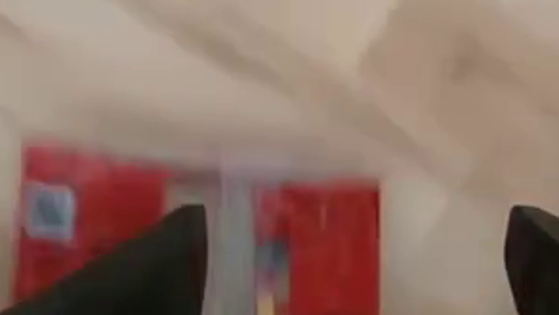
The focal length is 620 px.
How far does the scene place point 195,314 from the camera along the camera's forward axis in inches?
3.87

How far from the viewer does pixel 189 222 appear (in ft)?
0.320

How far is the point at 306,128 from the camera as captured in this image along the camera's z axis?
0.589 feet

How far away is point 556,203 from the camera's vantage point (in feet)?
0.626

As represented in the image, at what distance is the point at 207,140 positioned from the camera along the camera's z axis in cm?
17.7

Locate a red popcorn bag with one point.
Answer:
(319, 268)

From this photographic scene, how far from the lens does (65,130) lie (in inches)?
6.74

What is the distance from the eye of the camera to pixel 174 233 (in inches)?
3.62
